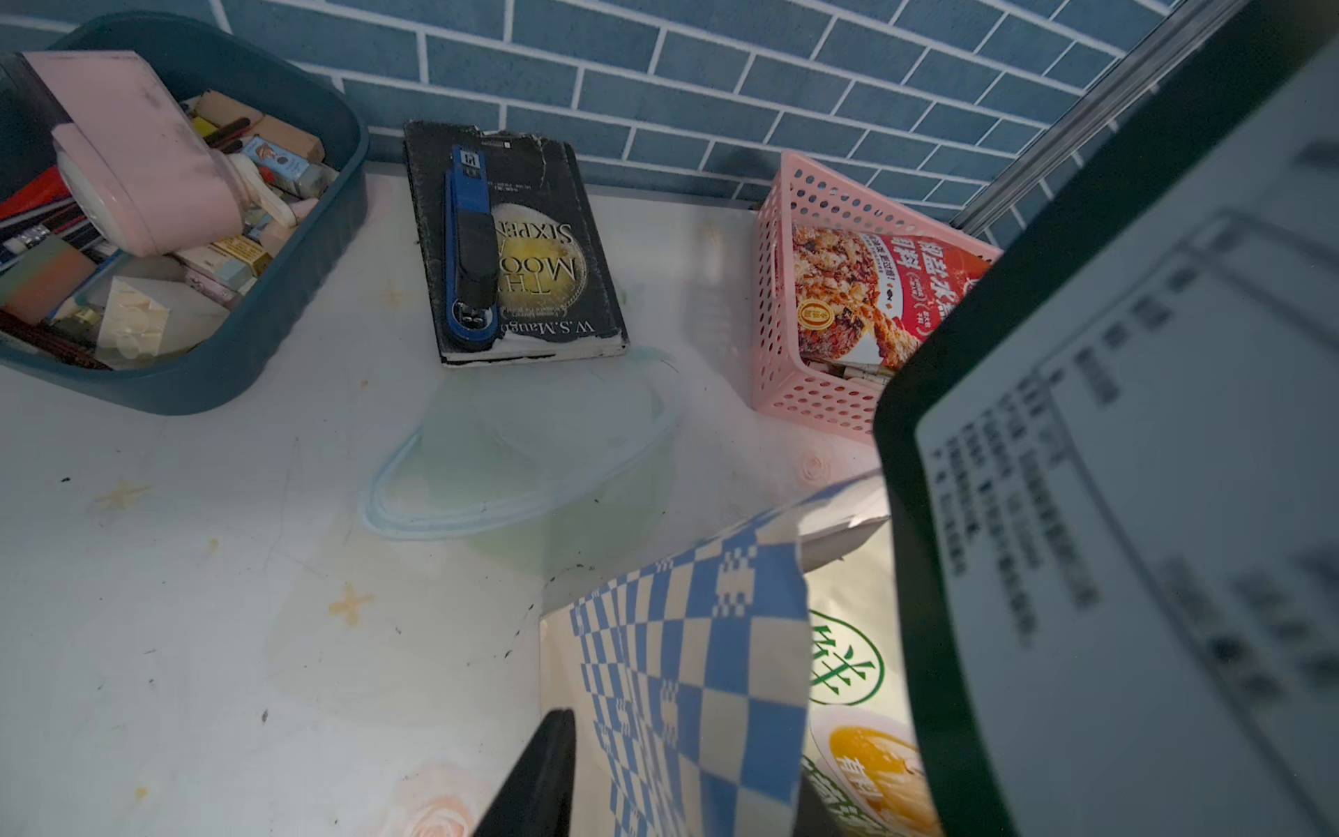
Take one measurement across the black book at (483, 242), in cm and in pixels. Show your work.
Actual size ≈ 14.7 cm
Edges: (422, 254), (593, 223)
Apparent size = √((593 − 422)² + (254 − 223)²) = 174 px
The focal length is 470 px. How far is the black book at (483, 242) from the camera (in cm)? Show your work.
Distance = focal length × actual size ÷ apparent size = 470 × 14.7 ÷ 174 = 39.7 cm
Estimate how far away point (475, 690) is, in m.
0.29
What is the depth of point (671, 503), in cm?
37.9
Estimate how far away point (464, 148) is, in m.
0.40
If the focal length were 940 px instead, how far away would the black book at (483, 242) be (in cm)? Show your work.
Distance = focal length × actual size ÷ apparent size = 940 × 14.7 ÷ 174 = 79.4 cm
